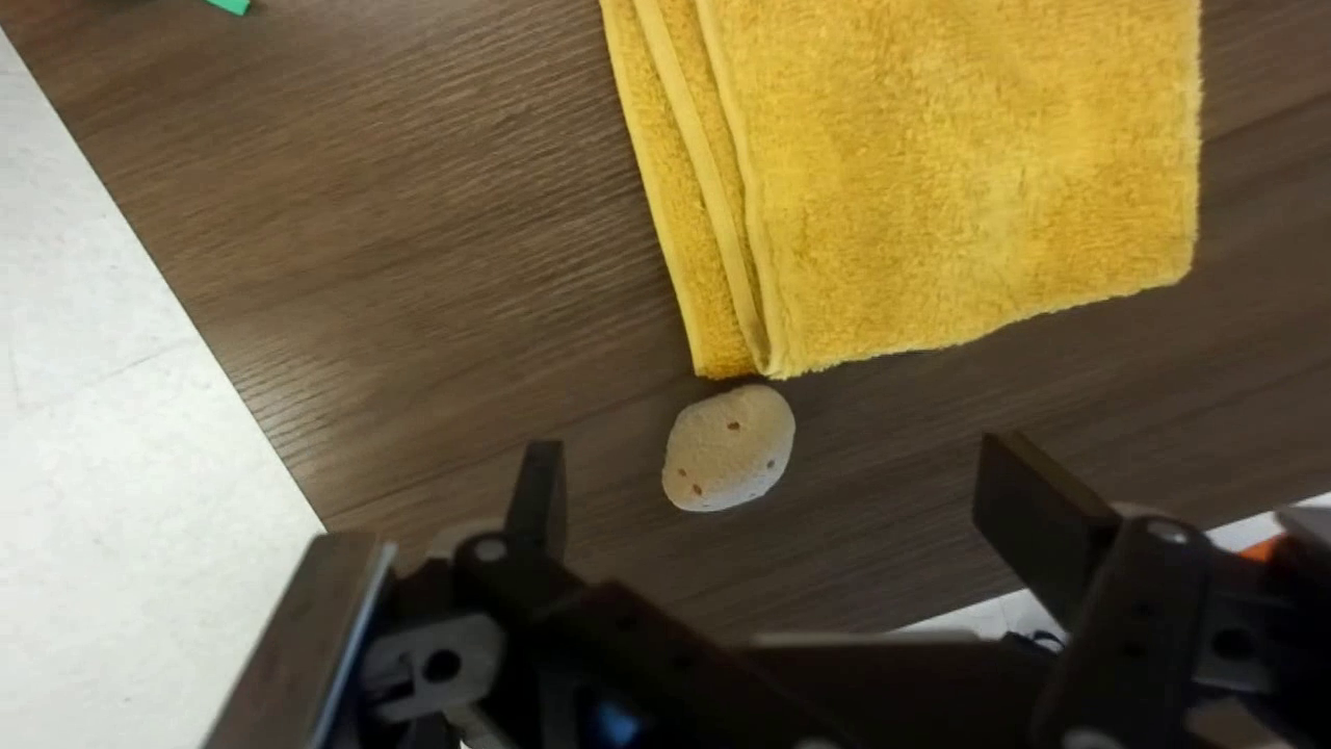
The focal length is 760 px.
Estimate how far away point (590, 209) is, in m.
0.270
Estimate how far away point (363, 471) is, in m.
0.309
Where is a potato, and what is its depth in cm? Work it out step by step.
Position in the image: (728, 449)
Endpoints: (662, 474), (796, 425)
Size in pixels = √((796 − 662)² + (474 − 425)²) = 143 px
Actual size ≈ 5.5 cm
Distance from the camera = focal length × actual size / size in pixels = 760 × 5.5 / 143 = 29.2 cm
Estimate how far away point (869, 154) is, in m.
0.252
